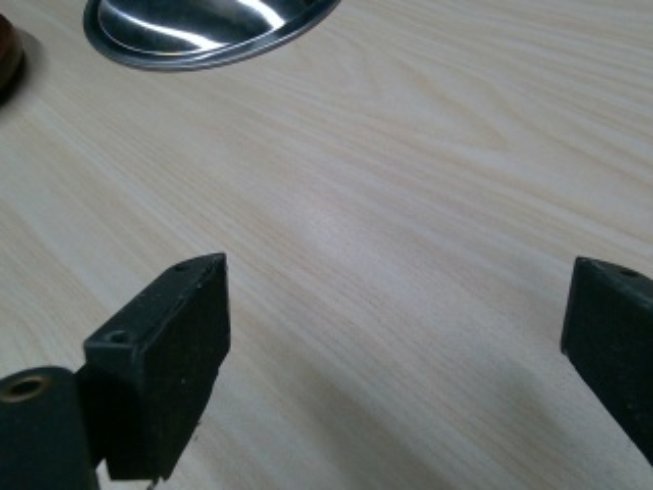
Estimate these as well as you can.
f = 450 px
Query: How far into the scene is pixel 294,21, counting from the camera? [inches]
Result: It's about 8.6 in away.
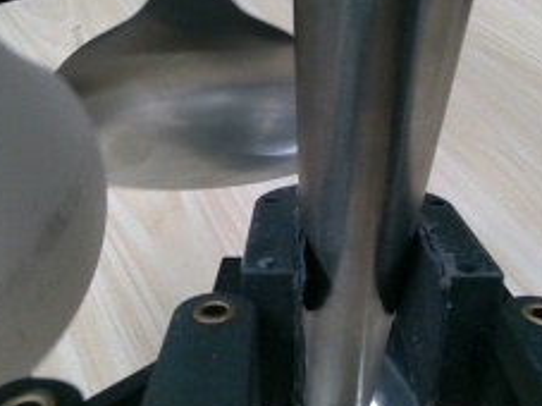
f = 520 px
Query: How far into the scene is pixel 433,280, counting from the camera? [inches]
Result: It's about 2.9 in away.
